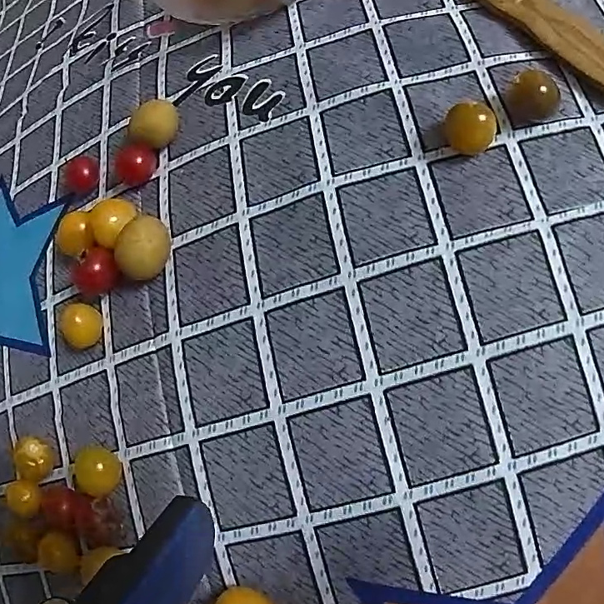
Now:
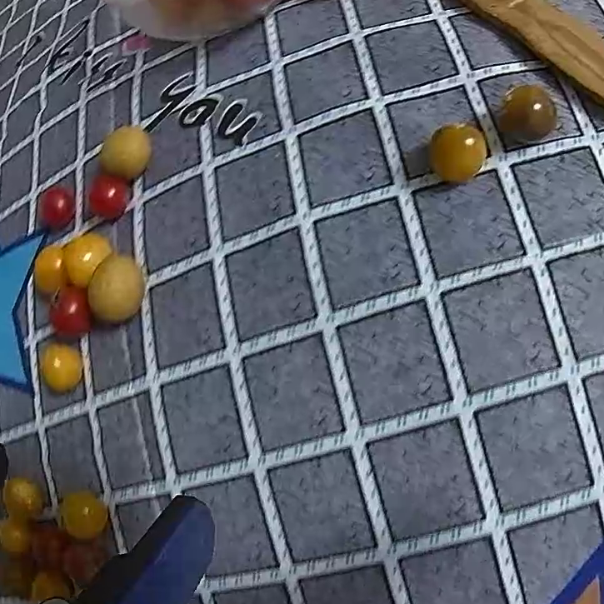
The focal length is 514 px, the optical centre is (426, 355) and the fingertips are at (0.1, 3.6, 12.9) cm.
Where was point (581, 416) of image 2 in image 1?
[587, 365]
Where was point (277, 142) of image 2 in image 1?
[300, 118]
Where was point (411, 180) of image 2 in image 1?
[427, 152]
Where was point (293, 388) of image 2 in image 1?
[315, 340]
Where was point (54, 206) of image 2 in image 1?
[79, 173]
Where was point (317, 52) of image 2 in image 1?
[338, 39]
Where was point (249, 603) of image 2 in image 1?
[264, 554]
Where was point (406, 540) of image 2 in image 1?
[422, 484]
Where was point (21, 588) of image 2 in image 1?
[27, 549]
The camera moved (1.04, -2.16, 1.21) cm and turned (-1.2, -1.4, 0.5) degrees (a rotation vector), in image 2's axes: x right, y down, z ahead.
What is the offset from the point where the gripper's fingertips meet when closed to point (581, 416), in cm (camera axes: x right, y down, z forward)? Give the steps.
Match in image 1: (587, 365)
Lens distortion: small
Corrected for the turn = (587, 365) rotated by (1.2, 1.4, -0.5) degrees = (601, 353)
Parallax in y = 353 - 416 = -63 px
Pixels from centre = 353 - 355 = -2 px
Depth = (focal length * move down - pixels from centre * move ahead) / parallax = (514 * (-2.16) - (-2) * 1.21) / (-63) = (-1110.24 - (-2.42)) / (-63) = -1107.82 / (-63) = 17.6 cm
Right of the camera: about 5.5 cm
Down from the camera: about 2.2 cm
From the fingertips = (right, down, depth) - fingertips = (5.5, 2.2, 17.6) - (0.1, 3.6, 12.9) = (5.4, -1.4, 4.7) cm
If I closed now, would that point be between the fingertips? no
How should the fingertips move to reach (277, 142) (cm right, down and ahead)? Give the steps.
Match in image 1: (300, 118)
Lens distortion: too large to triangulate
Depth by eye: about 19.8 cm
Right of the camera: about -6.3 cm
Down from the camera: about -9.0 cm
From the fingertips = (right, down, depth) - fingertips = (-6.3, -9.0, 19.8) - (0.1, 3.6, 12.9) = (-6.4, -12.6, 6.9) cm
If I closed now, would that point be between the fingertips? no
